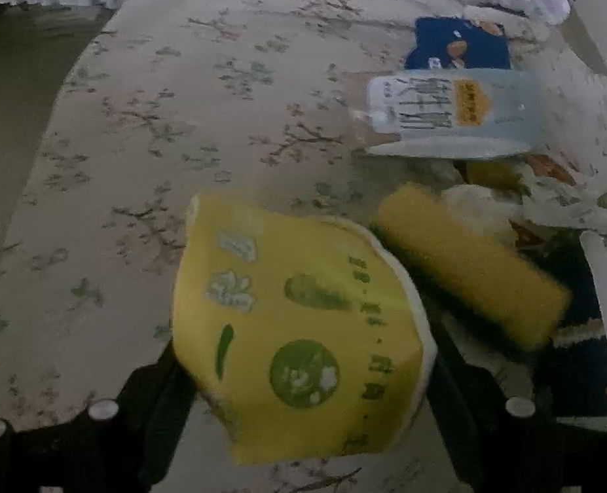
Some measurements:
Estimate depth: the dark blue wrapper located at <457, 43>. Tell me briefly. The depth is 244 mm.
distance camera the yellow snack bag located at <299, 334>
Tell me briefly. The yellow snack bag located at <299, 334> sits about 92 mm away.
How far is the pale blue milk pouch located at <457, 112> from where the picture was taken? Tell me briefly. 209 mm from the camera.
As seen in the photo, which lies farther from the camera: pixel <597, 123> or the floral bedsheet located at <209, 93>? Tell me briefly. I'd go with pixel <597, 123>.
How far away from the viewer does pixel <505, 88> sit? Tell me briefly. The camera is 202 mm from pixel <505, 88>.
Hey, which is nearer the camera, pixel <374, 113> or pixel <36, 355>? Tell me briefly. It looks like pixel <36, 355> is nearer.
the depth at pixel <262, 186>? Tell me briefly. 229 mm, roughly.
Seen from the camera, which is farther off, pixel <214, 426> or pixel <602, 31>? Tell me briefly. Pixel <602, 31>.
